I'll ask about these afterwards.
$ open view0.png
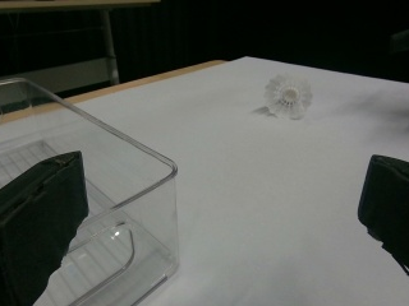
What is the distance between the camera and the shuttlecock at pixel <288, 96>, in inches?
15.6

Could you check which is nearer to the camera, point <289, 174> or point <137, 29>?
point <289, 174>

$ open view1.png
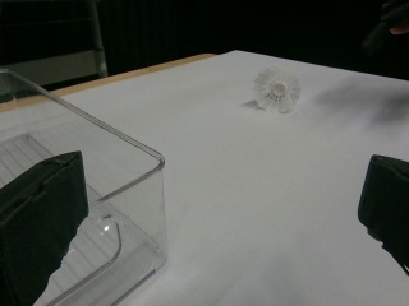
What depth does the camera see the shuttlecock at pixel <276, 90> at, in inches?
15.6

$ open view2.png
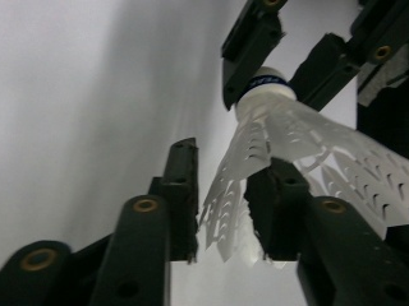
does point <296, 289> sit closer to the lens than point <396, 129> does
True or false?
true

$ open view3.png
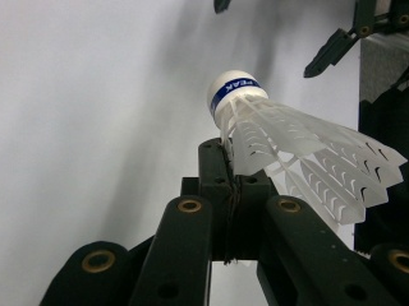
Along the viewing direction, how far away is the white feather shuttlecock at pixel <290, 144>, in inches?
3.5

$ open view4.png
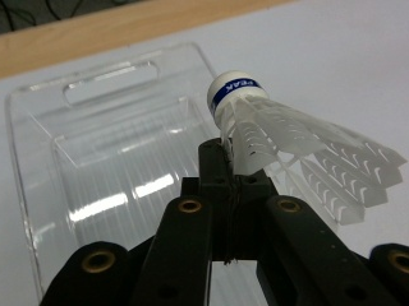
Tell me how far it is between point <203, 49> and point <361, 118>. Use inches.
7.8

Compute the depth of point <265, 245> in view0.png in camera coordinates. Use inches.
7.9

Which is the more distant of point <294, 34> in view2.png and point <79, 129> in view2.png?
point <294, 34> in view2.png

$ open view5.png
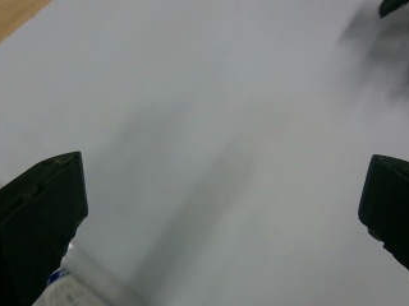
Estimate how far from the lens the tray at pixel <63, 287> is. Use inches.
8.4

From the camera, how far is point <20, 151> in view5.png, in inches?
9.9

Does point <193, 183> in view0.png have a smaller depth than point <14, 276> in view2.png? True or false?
false

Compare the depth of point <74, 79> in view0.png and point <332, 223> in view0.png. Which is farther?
point <74, 79> in view0.png

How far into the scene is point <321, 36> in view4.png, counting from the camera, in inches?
14.3

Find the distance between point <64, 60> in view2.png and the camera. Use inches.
7.1

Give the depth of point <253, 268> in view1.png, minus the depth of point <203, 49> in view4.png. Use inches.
-6.2

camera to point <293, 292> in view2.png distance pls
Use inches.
7.5

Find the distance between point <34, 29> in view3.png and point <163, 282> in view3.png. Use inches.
11.1

